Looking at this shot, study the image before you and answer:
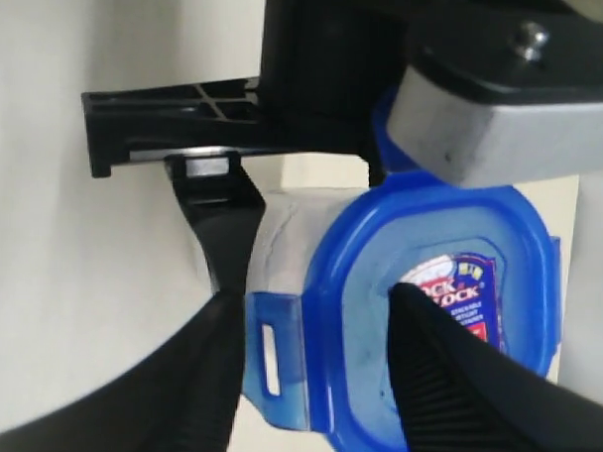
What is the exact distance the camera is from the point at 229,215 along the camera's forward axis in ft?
0.452

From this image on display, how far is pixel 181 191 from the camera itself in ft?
0.456

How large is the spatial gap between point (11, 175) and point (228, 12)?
0.130m

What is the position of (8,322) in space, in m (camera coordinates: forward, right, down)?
(0.210, -0.124, 0.041)

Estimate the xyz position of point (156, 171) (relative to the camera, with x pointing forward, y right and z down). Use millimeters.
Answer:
(238, -71, -26)

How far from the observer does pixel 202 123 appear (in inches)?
5.48

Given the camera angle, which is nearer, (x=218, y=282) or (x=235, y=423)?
(x=218, y=282)

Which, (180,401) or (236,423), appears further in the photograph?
(236,423)

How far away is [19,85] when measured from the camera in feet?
0.664

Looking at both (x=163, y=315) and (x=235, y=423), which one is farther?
(x=235, y=423)

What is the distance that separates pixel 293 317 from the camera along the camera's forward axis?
0.126 meters

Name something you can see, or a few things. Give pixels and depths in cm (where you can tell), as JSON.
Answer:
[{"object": "blue lid", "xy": [359, 317], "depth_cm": 12.7}, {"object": "clear container", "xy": [281, 239]}]

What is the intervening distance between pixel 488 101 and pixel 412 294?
0.148 feet

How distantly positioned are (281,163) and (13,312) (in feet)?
0.486

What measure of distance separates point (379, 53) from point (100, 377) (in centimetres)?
19.6

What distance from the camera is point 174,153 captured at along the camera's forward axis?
0.450 feet

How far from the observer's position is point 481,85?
8.5 centimetres

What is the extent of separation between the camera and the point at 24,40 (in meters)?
0.201
